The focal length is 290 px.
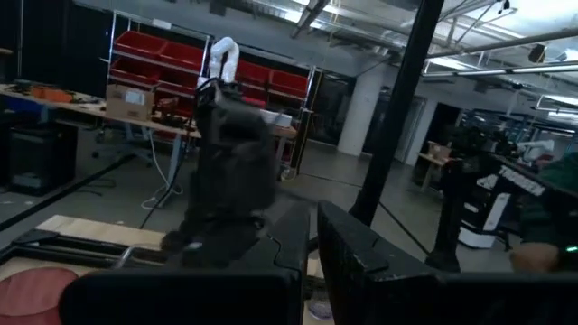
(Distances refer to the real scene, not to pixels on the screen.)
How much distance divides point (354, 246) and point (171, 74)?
4.238 meters

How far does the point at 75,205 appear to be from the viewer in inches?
97.21

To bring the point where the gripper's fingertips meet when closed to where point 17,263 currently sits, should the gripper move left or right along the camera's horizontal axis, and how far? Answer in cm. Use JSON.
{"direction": "left", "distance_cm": 57.8}

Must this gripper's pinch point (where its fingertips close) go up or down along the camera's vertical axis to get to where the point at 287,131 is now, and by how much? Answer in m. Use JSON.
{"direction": "up", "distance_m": 0.316}

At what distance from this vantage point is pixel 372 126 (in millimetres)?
5422

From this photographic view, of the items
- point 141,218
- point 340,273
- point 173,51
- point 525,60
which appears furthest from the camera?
point 525,60

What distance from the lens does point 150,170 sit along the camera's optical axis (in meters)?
3.585

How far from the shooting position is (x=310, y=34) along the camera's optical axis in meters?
5.046

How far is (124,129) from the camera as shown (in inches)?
139.83

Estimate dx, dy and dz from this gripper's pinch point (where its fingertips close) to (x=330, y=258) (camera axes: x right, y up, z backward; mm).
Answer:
(2, -9, 23)

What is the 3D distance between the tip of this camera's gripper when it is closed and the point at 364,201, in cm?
57.1

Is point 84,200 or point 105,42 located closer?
point 84,200

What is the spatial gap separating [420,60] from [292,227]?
602 mm

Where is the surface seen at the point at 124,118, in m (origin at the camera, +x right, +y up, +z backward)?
(-1.464, 0.407, -2.548)

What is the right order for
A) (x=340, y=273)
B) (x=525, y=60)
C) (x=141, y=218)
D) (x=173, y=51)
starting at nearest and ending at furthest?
(x=340, y=273)
(x=141, y=218)
(x=173, y=51)
(x=525, y=60)

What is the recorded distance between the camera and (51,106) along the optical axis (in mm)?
2537

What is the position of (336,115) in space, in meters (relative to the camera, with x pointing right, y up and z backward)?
(0.847, 0.933, -5.463)

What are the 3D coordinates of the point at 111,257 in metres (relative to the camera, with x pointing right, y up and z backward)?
(-0.414, -0.214, -0.668)

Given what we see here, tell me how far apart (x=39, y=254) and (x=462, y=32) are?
5213mm

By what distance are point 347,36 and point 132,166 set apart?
12.968 feet

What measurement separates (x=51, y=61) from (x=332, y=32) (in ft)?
13.800

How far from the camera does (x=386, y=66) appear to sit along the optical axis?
5.293m

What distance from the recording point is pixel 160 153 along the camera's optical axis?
3.688 metres

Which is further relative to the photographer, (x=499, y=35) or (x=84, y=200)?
(x=499, y=35)

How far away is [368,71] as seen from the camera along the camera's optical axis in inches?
208.79

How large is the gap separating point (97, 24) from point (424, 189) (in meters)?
5.814
